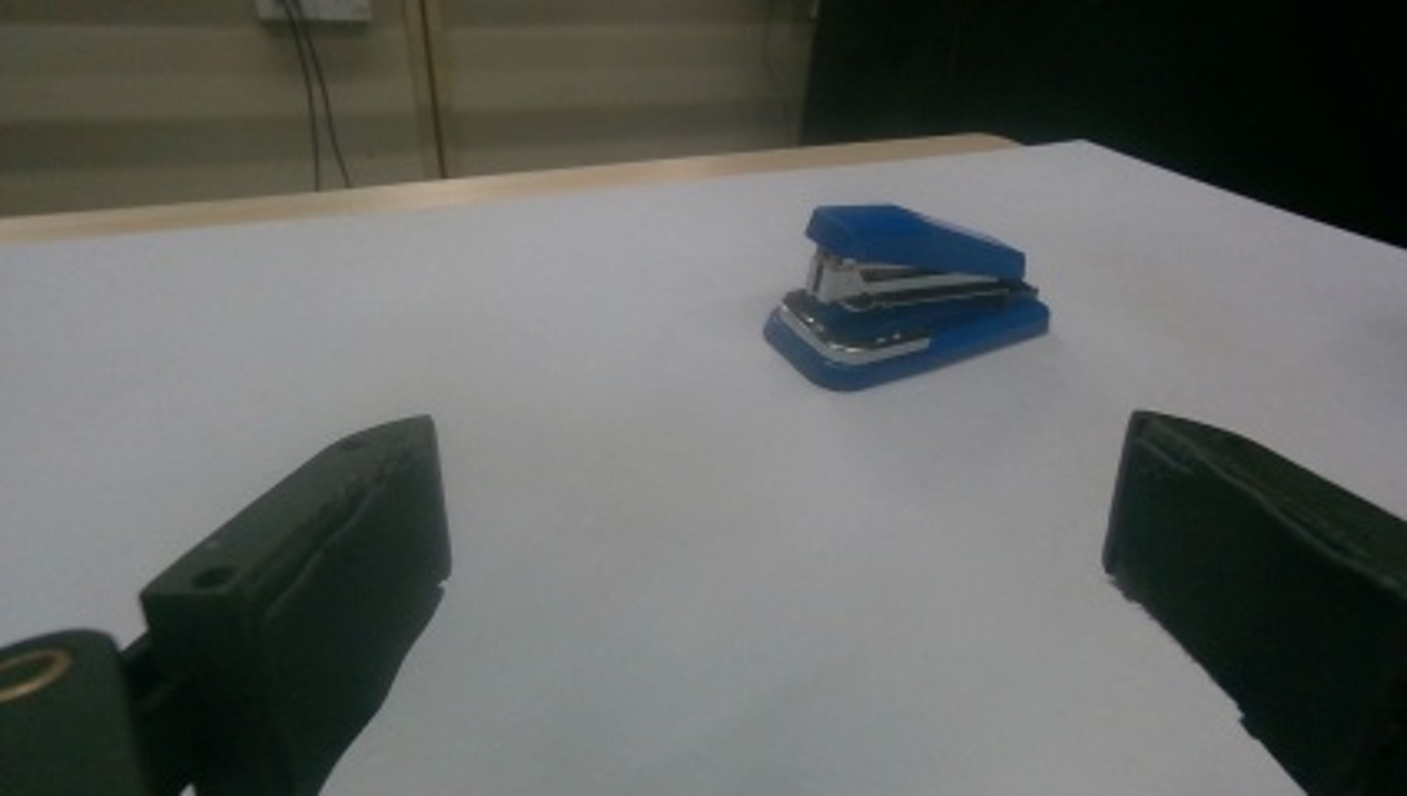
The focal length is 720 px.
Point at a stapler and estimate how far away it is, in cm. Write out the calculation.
Position in the image: (917, 300)
Endpoints: (905, 210), (905, 376)
Span in the image = 376 − 210 = 166 px
Actual span ≈ 6.6 cm
Distance from the camera = focal length × actual span / span in the image = 720 × 6.6 / 166 = 28.6 cm
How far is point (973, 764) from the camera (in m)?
0.16
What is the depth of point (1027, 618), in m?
0.20
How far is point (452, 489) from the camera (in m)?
0.22
